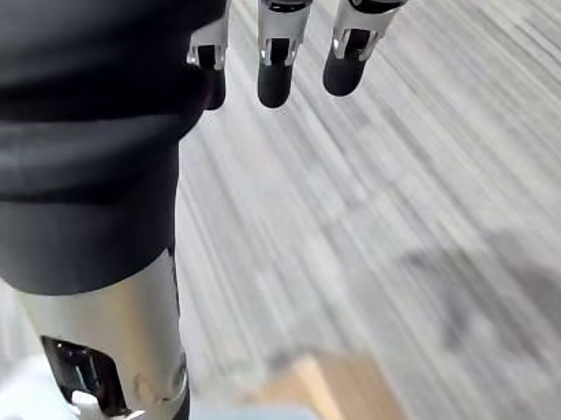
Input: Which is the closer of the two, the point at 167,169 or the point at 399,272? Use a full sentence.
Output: In the depth comparison of the point at 167,169 and the point at 399,272, the closer one is the point at 167,169.
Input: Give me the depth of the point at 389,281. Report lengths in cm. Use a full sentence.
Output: Relative to the camera, the point at 389,281 sits at a depth of 61 centimetres.
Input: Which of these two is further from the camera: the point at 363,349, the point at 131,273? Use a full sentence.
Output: Of the point at 363,349 and the point at 131,273, the more distant from the viewpoint is the point at 363,349.
